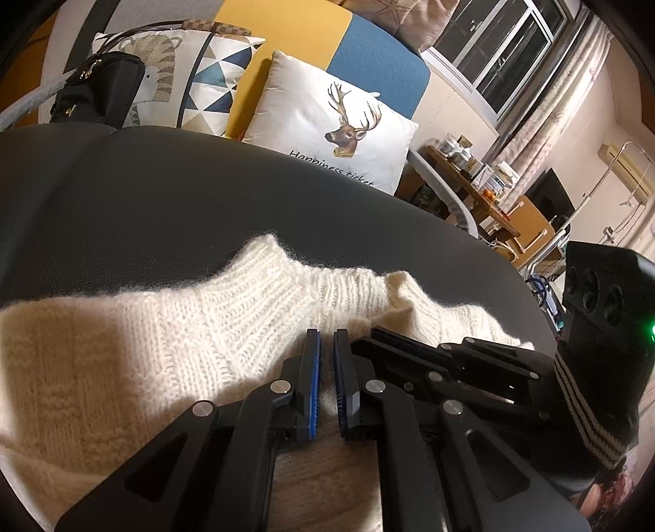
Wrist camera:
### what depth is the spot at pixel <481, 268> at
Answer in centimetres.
~34.1 centimetres

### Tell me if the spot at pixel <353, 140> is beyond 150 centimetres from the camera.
no

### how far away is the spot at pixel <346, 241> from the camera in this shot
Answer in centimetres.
~20.1 centimetres

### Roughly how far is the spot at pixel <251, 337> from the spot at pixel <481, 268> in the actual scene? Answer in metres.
~0.370 metres

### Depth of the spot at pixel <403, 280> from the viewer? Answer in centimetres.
~17.8 centimetres

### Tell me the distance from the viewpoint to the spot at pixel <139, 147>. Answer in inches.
~6.2 inches

